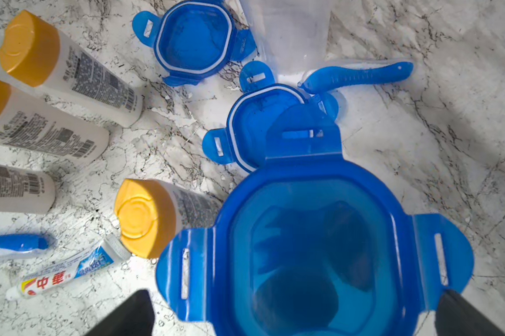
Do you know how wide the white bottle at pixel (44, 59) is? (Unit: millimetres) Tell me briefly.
38 mm wide.
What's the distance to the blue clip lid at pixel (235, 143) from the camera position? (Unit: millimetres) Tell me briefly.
It's 275 mm away.
